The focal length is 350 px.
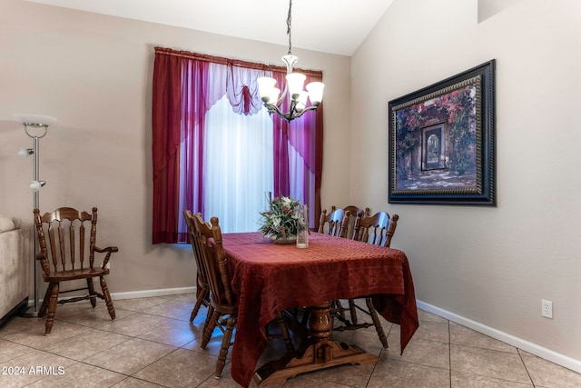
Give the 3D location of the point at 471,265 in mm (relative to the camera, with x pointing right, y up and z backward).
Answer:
(1505, -596, -2906)

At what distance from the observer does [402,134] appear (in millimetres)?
3648

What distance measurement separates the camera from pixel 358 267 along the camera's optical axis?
2.00 metres

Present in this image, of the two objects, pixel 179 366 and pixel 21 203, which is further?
pixel 21 203

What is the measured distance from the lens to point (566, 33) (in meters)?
2.25

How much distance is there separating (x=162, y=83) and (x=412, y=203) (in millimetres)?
2885

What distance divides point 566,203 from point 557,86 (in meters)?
0.77

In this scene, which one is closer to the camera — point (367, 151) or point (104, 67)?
point (104, 67)

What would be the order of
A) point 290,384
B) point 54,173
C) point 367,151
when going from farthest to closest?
point 367,151
point 54,173
point 290,384

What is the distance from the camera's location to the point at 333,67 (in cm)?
455

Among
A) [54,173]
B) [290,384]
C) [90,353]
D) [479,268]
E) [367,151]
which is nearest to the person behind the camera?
[290,384]

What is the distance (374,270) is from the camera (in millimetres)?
2037

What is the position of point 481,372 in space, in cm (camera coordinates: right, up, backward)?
(117, -109, -214)

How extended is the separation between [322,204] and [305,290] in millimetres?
2655

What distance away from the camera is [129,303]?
3.50 metres

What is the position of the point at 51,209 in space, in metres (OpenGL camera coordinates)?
(-2.35, -0.15, -3.43)

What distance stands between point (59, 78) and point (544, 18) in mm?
4141

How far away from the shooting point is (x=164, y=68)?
12.2 feet

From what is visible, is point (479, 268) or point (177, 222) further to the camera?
point (177, 222)

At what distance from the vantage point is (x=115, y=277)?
3633 mm

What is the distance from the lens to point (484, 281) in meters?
2.80

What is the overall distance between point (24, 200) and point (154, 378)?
94.3 inches

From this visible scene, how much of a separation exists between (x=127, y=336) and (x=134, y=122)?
2.14 metres
